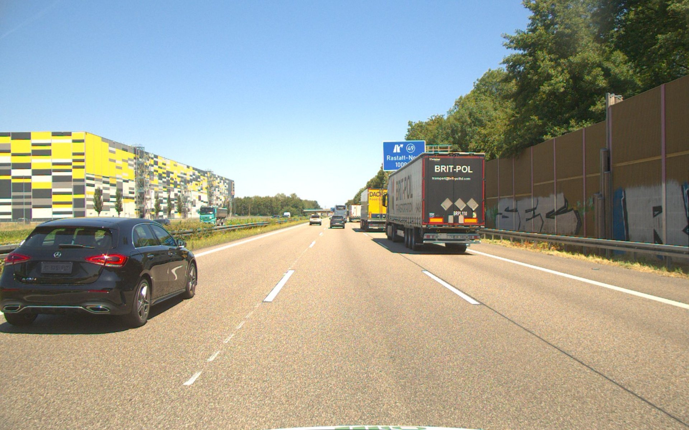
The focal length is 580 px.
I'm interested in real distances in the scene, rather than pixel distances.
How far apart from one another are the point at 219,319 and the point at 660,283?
10.6 m

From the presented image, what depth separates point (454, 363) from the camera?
614cm

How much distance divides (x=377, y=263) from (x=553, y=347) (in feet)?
39.0

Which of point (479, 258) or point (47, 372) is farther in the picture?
point (479, 258)

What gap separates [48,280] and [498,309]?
6.83 m

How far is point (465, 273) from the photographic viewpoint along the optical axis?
15.8 metres

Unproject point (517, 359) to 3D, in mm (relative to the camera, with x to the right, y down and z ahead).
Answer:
(1821, 1537, 6313)

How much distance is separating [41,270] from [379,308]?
5.55 meters

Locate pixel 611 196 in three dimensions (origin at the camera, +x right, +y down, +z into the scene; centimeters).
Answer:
(1094, -61, 2425)

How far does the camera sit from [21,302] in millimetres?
5197

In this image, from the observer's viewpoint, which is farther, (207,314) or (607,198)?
(607,198)

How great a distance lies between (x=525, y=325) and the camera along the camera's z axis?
8.22 m

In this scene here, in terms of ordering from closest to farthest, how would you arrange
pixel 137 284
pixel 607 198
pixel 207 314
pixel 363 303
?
pixel 207 314 < pixel 363 303 < pixel 137 284 < pixel 607 198

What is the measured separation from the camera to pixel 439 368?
5960mm

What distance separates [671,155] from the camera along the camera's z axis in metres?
20.1

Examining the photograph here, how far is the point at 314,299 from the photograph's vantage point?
10681 mm

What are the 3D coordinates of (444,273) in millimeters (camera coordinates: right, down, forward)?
(2570, 1605, 15829)

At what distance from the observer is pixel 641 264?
18598 millimetres

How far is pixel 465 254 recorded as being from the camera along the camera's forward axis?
23728 millimetres

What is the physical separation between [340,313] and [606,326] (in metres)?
3.93

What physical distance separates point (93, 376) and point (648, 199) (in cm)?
2112

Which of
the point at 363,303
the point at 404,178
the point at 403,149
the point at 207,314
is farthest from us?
the point at 403,149

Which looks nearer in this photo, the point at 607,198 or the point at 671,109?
the point at 671,109
